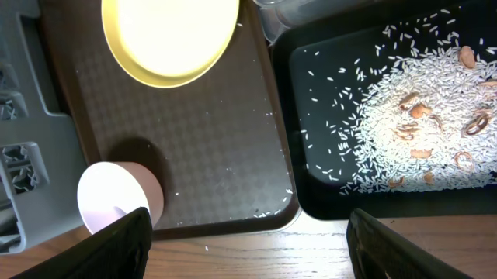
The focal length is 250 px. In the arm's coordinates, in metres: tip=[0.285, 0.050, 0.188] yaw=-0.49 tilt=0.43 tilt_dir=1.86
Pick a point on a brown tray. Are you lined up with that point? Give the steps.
Brown tray: pixel (199, 130)
Going straight down, the gripper lands at: (301, 149)
Error right in the image ≈ -0.128 m
Error up in the image ≈ 0.017 m
Image right, in the arm's axes = (cos(yaw), sin(yaw)) = (cos(-0.49), sin(-0.49)) = (0.882, -0.471)
Image up, in the arm's axes = (-sin(yaw), cos(yaw)) = (0.471, 0.882)
Move = error right × image right + error up × image up = -0.128 × (0.882, -0.471) + 0.017 × (0.471, 0.882) = (-0.105, 0.075) m
Goal = tip + move = (0.285, 0.050) + (-0.105, 0.075) = (0.180, 0.125) m
Distance to move = √((-0.105)² + 0.075²) = 0.129 m
Lined up (within 0.02 m)? 0.129 ≥ 0.02, so no
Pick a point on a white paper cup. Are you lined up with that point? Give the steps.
White paper cup: pixel (119, 186)
Going straight down, the gripper lands at: (301, 149)
Error right in the image ≈ -0.254 m
Error up in the image ≈ -0.068 m
Image right, in the arm's axes = (cos(yaw), sin(yaw)) = (cos(-0.49), sin(-0.49)) = (0.882, -0.471)
Image up, in the arm's axes = (-sin(yaw), cos(yaw)) = (0.471, 0.882)
Move = error right × image right + error up × image up = -0.254 × (0.882, -0.471) + (-0.068) × (0.471, 0.882) = (-0.256, 0.060) m
Goal = tip + move = (0.285, 0.050) + (-0.256, 0.060) = (0.029, 0.110) m
Distance to move = √((-0.256)² + 0.060²) = 0.263 m
Lined up (within 0.02 m)? 0.263 ≥ 0.02, so no
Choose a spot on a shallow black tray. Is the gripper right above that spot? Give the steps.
Shallow black tray: pixel (344, 36)
Going straight down, the gripper lands at: (301, 149)
Error right in the image ≈ 0.039 m
Error up in the image ≈ 0.117 m
Image right, in the arm's axes = (cos(yaw), sin(yaw)) = (cos(-0.49), sin(-0.49)) = (0.882, -0.471)
Image up, in the arm's axes = (-sin(yaw), cos(yaw)) = (0.471, 0.882)
Move = error right × image right + error up × image up = 0.039 × (0.882, -0.471) + 0.117 × (0.471, 0.882) = (0.090, 0.085) m
Goal = tip + move = (0.285, 0.050) + (0.090, 0.085) = (0.375, 0.135) m
Distance to move = √(0.090² + 0.085²) = 0.124 m
Lined up (within 0.02 m)? 0.124 ≥ 0.02, so no
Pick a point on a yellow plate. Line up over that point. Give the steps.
Yellow plate: pixel (168, 35)
Going straight down, the gripper lands at: (301, 149)
Error right in the image ≈ -0.167 m
Error up in the image ≈ 0.134 m
Image right, in the arm's axes = (cos(yaw), sin(yaw)) = (cos(-0.49), sin(-0.49)) = (0.882, -0.471)
Image up, in the arm's axes = (-sin(yaw), cos(yaw)) = (0.471, 0.882)
Move = error right × image right + error up × image up = -0.167 × (0.882, -0.471) + 0.134 × (0.471, 0.882) = (-0.084, 0.197) m
Goal = tip + move = (0.285, 0.050) + (-0.084, 0.197) = (0.201, 0.247) m
Distance to move = √((-0.084)² + 0.197²) = 0.214 m
Lined up before moving (within 0.02 m)? 0.214 ≥ 0.02, so no
